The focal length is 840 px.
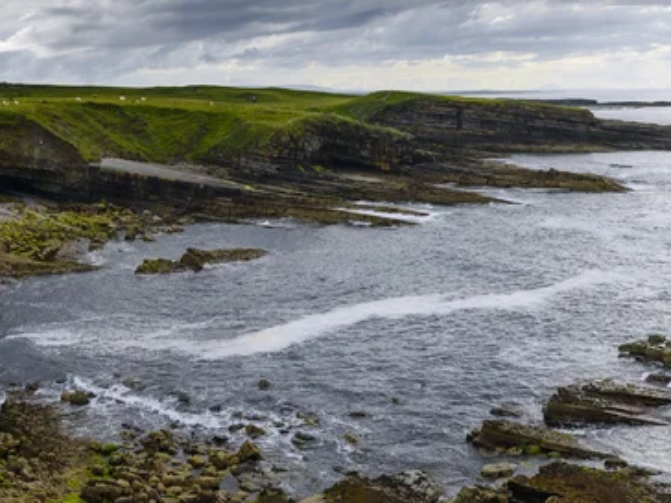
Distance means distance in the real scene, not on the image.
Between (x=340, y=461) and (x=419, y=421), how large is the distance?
5.53m

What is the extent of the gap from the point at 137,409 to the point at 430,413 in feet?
43.9

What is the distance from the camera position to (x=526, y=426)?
116 feet

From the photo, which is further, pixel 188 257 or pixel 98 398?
pixel 188 257

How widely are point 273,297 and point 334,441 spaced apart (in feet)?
79.7

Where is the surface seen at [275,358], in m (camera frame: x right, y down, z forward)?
(-3.26, 5.82, 45.89)

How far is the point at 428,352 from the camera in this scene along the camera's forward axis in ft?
154

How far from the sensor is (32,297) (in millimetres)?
57244

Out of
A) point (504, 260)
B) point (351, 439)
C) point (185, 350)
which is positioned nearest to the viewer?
point (351, 439)

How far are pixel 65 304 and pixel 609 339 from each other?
1358 inches

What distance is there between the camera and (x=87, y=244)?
7471cm

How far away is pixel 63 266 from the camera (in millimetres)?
64864

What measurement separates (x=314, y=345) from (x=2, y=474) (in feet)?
69.9

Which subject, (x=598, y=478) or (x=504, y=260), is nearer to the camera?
(x=598, y=478)

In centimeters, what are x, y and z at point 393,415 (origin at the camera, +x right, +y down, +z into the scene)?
(260, 737, 3806)

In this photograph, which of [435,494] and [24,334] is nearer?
[435,494]

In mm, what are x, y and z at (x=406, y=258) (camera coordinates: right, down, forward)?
(5961, 621, 71324)

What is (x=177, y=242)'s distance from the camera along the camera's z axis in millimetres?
77430

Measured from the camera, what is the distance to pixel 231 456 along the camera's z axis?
33022mm

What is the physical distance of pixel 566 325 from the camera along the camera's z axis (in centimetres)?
5202

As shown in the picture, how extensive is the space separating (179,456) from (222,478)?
2.98 m

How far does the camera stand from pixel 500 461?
33.0 m

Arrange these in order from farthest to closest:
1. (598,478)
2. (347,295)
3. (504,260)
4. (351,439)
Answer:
(504,260) > (347,295) > (351,439) > (598,478)
